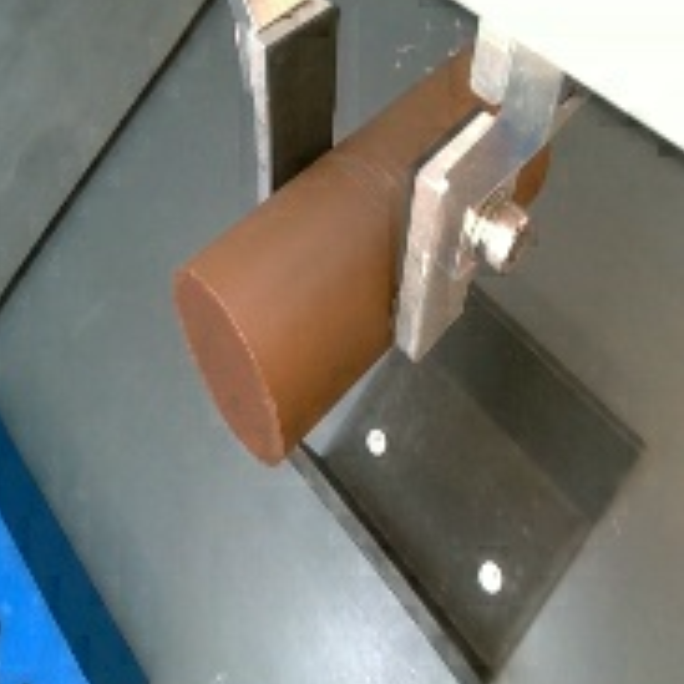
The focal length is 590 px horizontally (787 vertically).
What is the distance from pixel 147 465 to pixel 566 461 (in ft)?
0.79

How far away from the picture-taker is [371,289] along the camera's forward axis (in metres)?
0.14

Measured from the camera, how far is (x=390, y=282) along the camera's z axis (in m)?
0.14

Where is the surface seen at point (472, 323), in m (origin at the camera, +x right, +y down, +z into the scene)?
(0.064, -0.007, 0.290)

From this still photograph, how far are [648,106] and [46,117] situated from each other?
430 mm

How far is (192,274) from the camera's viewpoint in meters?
0.13

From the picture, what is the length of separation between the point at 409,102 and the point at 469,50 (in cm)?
3.4

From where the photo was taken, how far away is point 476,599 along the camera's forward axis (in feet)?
0.91

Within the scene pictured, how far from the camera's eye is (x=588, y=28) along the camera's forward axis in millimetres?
73

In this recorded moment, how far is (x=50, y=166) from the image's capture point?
0.42m

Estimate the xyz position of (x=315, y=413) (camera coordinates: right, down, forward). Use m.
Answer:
(-0.006, 0.012, 0.133)

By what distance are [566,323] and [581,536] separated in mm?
83

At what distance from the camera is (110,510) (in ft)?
1.17

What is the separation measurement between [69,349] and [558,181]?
324mm

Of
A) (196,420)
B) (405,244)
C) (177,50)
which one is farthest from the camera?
(177,50)

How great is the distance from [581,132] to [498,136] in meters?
0.25

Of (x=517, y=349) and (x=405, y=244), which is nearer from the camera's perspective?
(x=405, y=244)

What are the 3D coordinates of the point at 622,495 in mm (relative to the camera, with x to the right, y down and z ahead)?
(133, 55, 280)

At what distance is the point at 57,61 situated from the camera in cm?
40.5

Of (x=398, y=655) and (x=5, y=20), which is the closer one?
(x=398, y=655)

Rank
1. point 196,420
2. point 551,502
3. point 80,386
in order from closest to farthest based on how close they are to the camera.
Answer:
point 551,502
point 196,420
point 80,386

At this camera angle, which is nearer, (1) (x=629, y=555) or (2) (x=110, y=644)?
(1) (x=629, y=555)

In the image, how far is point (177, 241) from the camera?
394 millimetres
